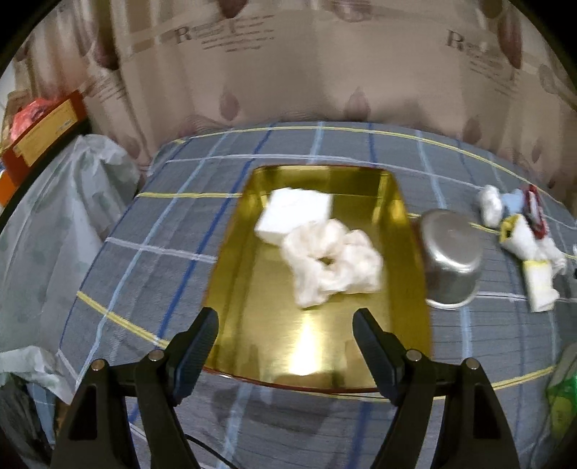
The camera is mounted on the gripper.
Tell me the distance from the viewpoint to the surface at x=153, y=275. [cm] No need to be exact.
Roughly 24 centimetres.
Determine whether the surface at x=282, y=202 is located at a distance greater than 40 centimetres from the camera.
No.
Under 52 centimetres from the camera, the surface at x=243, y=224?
Yes.
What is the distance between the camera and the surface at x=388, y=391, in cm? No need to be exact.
Roughly 6 centimetres.
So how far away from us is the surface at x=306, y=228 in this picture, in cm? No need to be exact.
Roughly 20 centimetres.
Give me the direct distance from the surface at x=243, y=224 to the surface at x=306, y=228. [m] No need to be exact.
Roughly 0.07 metres.
